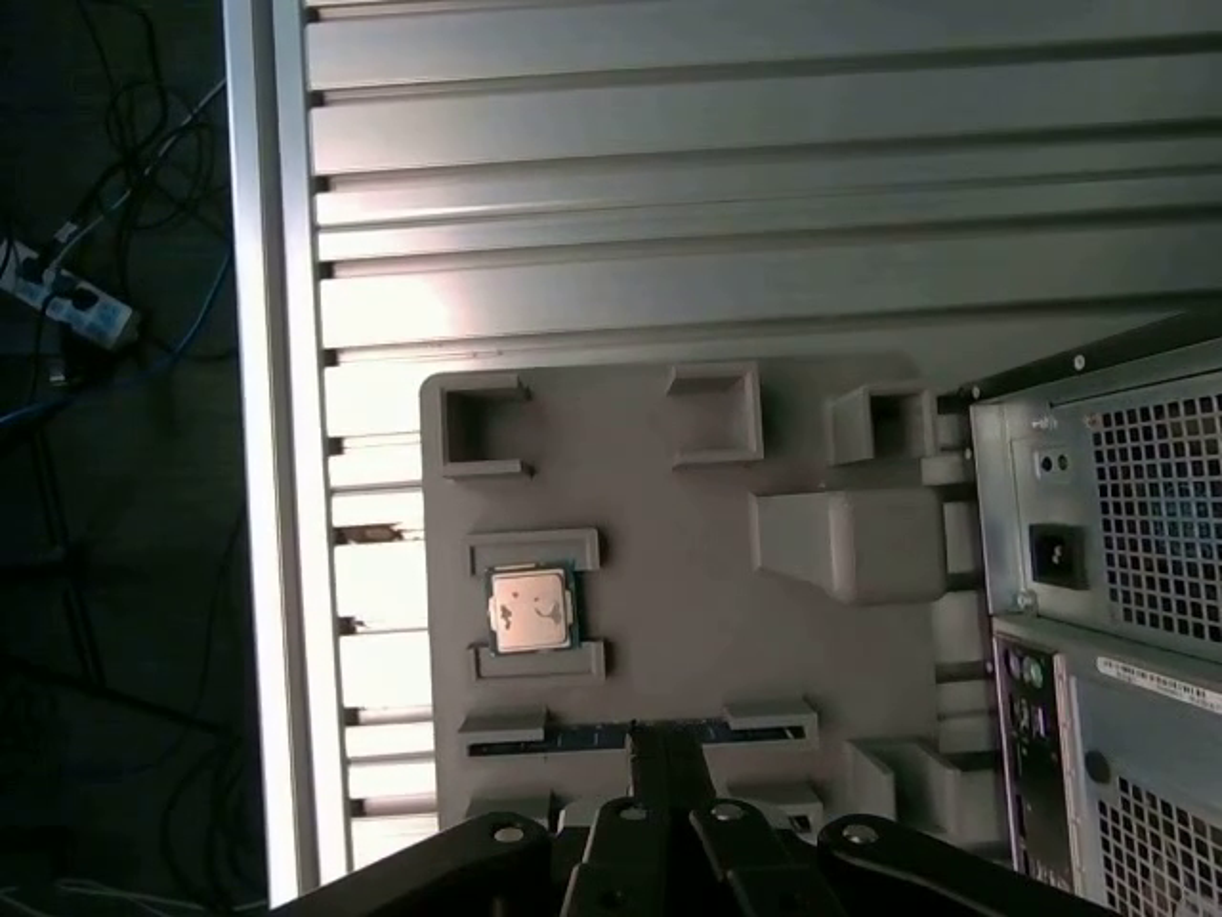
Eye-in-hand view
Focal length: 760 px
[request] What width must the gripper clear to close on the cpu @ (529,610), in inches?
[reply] Something like 1.4 in.
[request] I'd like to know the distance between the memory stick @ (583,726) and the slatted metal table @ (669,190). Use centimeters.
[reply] Approximately 24.1 cm.
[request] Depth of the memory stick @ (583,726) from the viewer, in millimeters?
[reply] About 323 mm.
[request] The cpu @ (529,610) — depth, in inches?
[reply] About 12.3 in from the camera.
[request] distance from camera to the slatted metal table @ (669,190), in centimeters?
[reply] Around 34.2 cm.
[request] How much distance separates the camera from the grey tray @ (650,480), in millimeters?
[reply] I'd estimate 329 mm.
